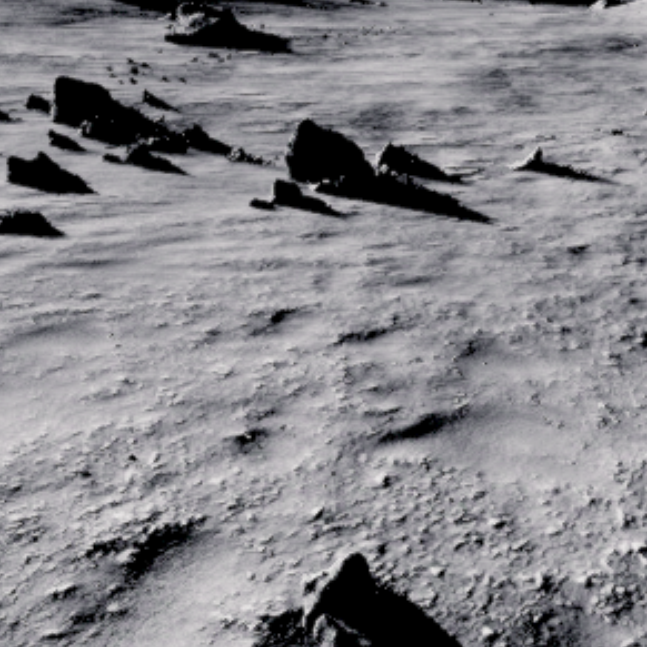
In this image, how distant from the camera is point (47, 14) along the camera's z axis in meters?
67.2

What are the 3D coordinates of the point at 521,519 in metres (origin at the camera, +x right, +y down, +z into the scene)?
(1.26, 1.24, 4.30)

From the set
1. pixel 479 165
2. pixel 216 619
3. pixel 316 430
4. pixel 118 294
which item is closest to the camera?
pixel 216 619

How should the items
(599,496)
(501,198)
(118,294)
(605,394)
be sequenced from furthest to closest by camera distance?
1. (501,198)
2. (118,294)
3. (605,394)
4. (599,496)

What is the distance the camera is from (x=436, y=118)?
26245mm

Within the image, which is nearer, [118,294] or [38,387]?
[38,387]

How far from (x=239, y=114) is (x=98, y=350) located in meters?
20.6

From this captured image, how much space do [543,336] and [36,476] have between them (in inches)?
198

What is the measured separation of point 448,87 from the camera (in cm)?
3417

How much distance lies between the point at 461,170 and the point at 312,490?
14859 mm

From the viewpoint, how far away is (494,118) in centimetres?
2642

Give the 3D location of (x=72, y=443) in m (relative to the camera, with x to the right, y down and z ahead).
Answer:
(-1.66, 0.84, 5.27)

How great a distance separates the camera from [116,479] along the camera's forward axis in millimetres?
4793

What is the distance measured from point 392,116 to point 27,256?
18.9 meters

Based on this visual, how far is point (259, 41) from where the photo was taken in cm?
5394

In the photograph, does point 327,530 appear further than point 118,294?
No

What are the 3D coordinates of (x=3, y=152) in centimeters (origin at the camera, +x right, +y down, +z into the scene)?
(-732, -400, 1887)

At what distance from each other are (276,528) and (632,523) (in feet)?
7.35

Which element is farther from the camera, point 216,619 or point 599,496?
point 599,496

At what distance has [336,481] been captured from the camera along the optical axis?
15.6 feet

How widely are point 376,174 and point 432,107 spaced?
1281 centimetres

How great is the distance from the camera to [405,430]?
547 centimetres

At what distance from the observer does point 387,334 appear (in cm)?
743
